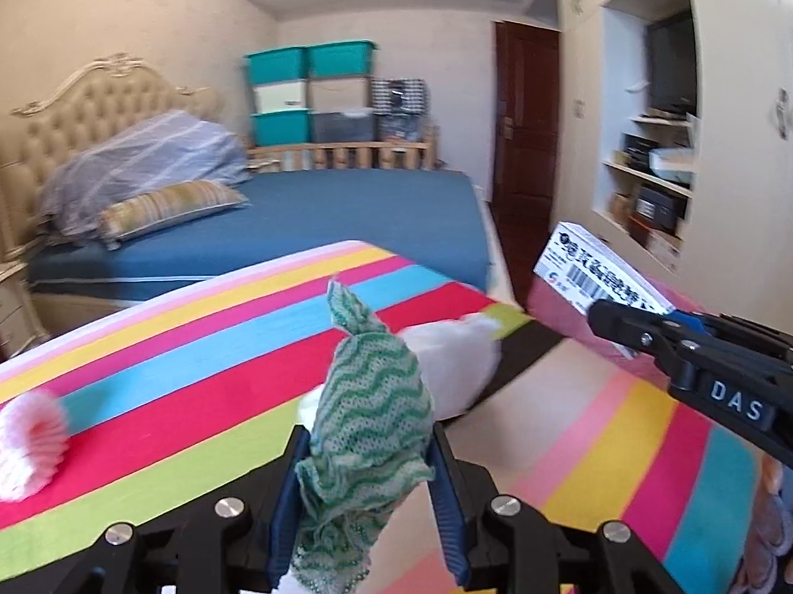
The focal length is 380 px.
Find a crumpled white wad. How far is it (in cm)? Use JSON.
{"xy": [453, 363], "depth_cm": 22.8}
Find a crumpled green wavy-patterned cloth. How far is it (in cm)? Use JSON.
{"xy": [367, 425], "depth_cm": 9.7}
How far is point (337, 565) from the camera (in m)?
0.092
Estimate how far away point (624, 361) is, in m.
0.301
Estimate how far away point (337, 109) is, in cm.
289.8
